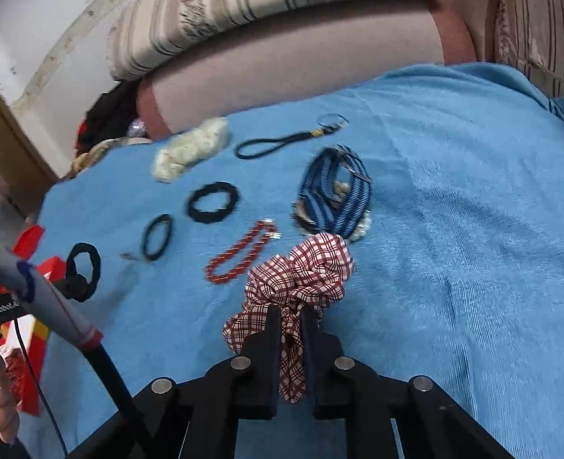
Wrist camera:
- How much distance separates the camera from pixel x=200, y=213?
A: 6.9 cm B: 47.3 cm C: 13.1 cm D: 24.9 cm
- D
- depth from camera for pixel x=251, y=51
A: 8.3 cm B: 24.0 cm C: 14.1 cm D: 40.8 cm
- D
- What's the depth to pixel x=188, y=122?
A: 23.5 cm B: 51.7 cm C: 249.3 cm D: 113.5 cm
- B
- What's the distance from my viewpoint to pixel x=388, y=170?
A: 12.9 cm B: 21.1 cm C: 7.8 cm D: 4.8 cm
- B
